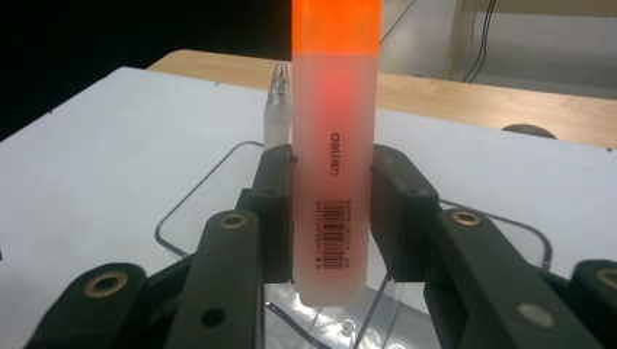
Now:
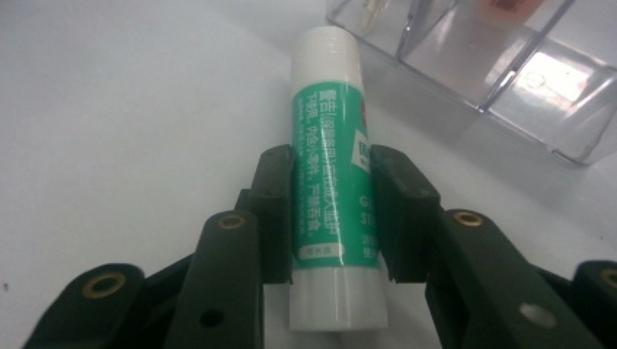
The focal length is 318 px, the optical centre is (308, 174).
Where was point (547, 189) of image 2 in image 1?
out of view
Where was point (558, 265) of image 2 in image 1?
out of view
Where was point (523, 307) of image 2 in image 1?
on the gripper
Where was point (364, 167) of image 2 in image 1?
moved
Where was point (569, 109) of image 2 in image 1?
out of view
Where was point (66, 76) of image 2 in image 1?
out of view
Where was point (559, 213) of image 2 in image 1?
out of view
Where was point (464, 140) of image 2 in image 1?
out of view
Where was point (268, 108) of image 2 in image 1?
out of view
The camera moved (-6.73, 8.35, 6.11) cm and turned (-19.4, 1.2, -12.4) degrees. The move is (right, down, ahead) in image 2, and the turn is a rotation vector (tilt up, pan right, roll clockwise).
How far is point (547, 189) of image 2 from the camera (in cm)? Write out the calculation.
Same point in image 1: out of view, so can't triangulate
Depth by eye ≈ 11.4 cm
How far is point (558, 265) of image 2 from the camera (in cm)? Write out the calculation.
Same point in image 1: out of view, so can't triangulate
Depth by eye ≈ 10.3 cm
